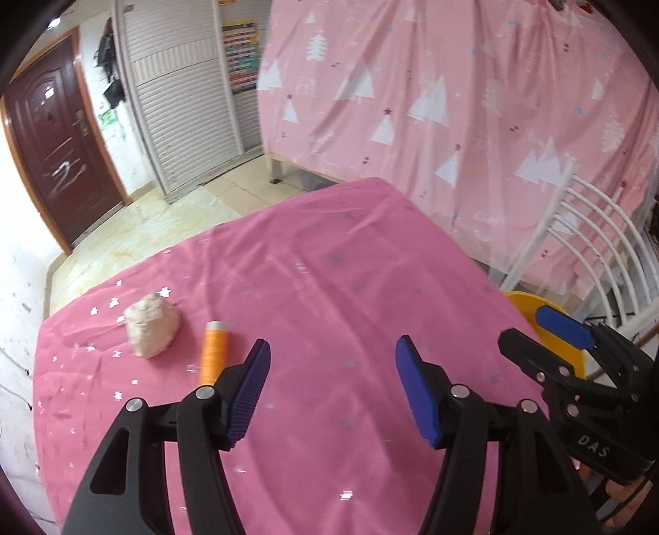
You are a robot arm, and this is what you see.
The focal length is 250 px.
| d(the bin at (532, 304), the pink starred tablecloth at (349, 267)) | 35.9 cm |
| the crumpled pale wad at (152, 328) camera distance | 15.8 cm |
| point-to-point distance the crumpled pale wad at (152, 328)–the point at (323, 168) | 128.8 cm |
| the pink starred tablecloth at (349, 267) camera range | 23.2 cm |
